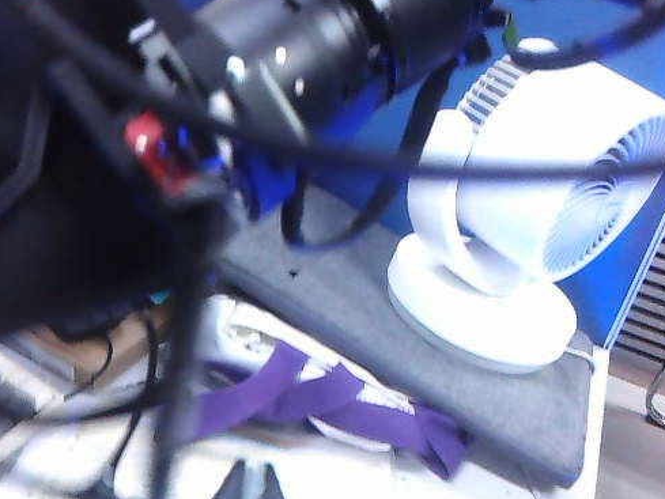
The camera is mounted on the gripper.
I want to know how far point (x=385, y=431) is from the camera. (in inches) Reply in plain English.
The distance from the camera to point (x=385, y=431) is 21.4 in.
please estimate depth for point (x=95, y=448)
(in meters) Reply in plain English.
Measured from the camera, point (x=95, y=448) is 0.497 m away.
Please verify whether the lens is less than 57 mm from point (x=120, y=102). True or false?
False.
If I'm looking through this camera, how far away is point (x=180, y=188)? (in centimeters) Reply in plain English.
In camera coordinates, point (x=180, y=188) has a depth of 13.7 cm.
